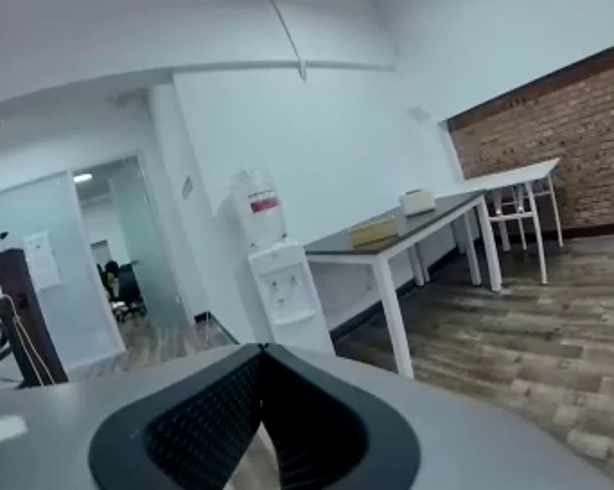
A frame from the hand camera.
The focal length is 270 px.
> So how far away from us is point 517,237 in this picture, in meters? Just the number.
2.453
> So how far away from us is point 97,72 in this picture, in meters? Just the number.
1.146
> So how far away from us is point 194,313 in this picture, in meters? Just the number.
3.230
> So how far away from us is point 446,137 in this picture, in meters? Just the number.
2.633
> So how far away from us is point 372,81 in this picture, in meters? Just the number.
2.348
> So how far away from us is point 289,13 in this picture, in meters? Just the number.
1.861
